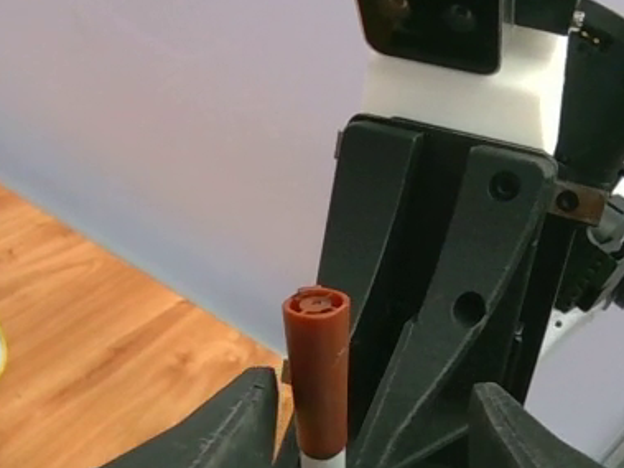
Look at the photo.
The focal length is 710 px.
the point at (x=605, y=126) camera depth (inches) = 9.4
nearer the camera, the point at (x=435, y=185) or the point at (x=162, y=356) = point at (x=435, y=185)
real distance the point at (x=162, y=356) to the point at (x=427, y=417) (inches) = 24.4
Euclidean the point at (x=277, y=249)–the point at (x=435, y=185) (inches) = 28.0
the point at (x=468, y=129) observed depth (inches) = 7.8
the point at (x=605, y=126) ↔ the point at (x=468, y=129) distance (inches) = 2.8
